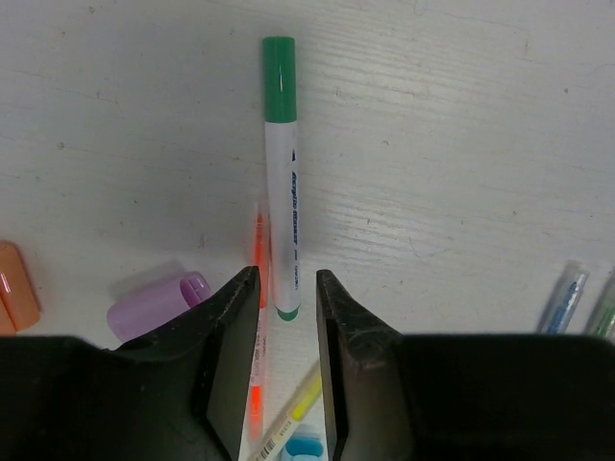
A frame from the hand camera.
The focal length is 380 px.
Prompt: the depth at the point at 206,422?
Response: I'd estimate 0.074m.

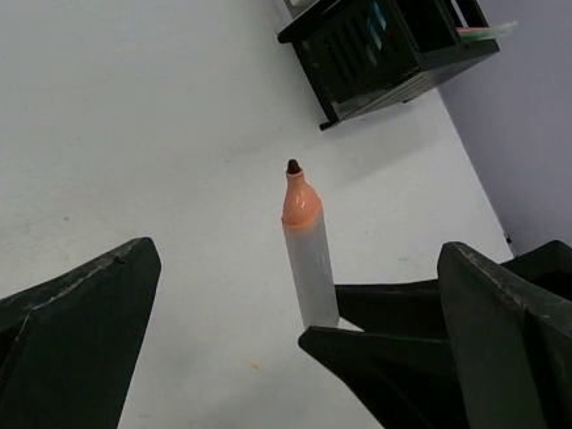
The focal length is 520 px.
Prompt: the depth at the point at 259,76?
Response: I'd estimate 0.491m.

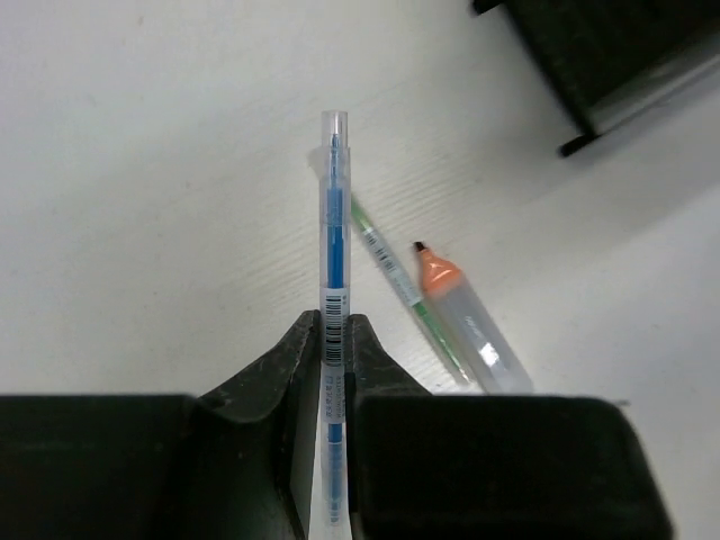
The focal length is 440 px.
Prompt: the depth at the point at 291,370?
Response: I'd estimate 0.094m.

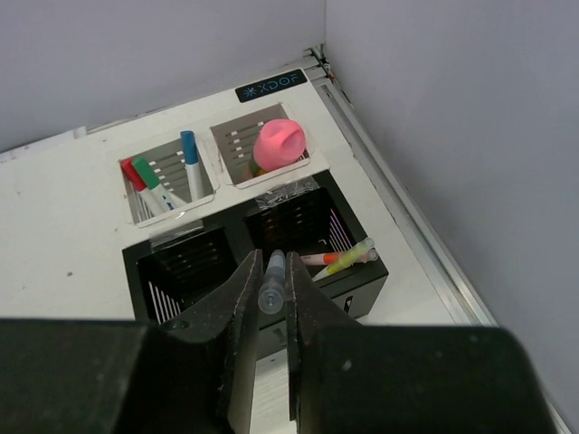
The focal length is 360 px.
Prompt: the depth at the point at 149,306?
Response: I'd estimate 0.273m.

